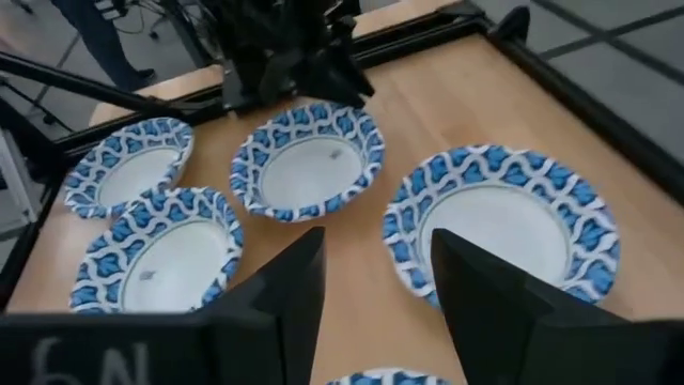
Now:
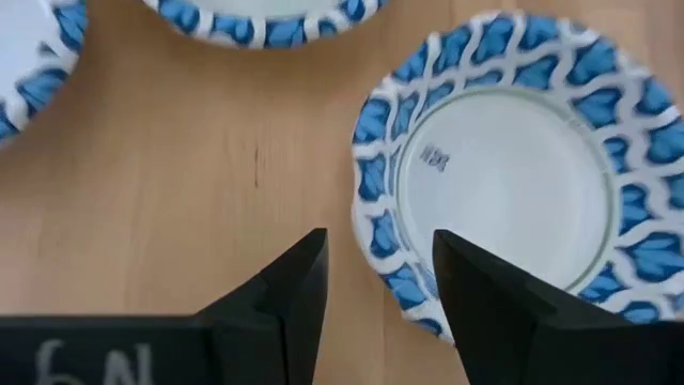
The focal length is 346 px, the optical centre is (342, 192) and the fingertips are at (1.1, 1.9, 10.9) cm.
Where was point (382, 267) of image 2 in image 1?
[421, 292]
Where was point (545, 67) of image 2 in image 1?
[474, 169]
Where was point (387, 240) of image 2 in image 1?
[420, 278]
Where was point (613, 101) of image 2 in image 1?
[519, 169]
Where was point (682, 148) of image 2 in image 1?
[563, 175]
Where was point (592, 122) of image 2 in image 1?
[519, 184]
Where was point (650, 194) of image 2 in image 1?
[569, 205]
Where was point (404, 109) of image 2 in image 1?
[406, 216]
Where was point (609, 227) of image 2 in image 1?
[564, 234]
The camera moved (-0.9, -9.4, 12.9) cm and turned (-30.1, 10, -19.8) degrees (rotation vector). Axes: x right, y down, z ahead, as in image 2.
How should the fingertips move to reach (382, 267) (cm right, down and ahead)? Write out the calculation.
Same point in image 1: (421, 292)
Lens distortion: small
Corrected for the turn = (421, 292) rotated by (30.1, -10, 19.8) degrees = (352, 119)
Disparity in y = 119 − 267 = -148 px
Pixels from centre = 119 − 192 = -73 px
Depth = (focal length × move down − pixels from centre × move ahead) / disparity = (346 × (-9.4) − (-73) × 12.9) / (-148) = (-3252.4 − (-941.7)) / (-148) = -2310.7 / (-148) = 15.6 cm
Right of the camera = (x − centre x) × depth / focal length = (382 − 342) × 15.6 / 346 = 1.8 cm
Down from the camera = (y − centre y) × depth / focal length = (267 − 192) × 15.6 / 346 = 3.4 cm
Offset = (right, down, depth) − fingertips = (1.8, 3.4, 15.6) − (1.1, 1.9, 10.9) = (0.7, 1.5, 4.7) cm
Between the fingers? no
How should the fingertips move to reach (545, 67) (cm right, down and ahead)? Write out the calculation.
Same point in image 1: (474, 169)
Lens distortion: small
Corrected for the turn = (474, 169) rotated by (30.1, -10, 19.8) degrees = (456, 16)
Disparity in x = 456 − 545 = -89 px
Pixels from centre = 456 − 342 = 114 px
Depth = (focal length × move right − pixels from centre × move ahead) / disparity = (346 × (-0.9) − 114 × 12.9) / (-89) = (-311.4 − 1470.6) / (-89) = -1782 / (-89) = 20.0 cm
Right of the camera ≈ 11.9 cm
Down from the camera ≈ -7.3 cm
Offset = (right, down, depth) − fingertips = (11.9, -7.3, 20.0) − (1.1, 1.9, 10.9) = (10.8, -9.2, 9.1) cm
Between the fingers? no
